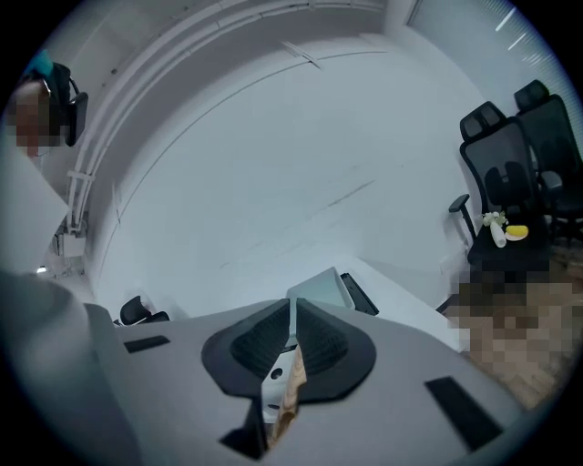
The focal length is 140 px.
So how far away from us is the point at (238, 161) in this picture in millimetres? 730 millimetres
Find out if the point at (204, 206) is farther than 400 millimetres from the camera yes
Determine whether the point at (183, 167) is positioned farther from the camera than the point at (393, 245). yes
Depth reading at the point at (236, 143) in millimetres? 726 millimetres
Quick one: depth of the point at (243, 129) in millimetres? 717 millimetres
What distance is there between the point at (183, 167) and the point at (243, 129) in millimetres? 512 millimetres
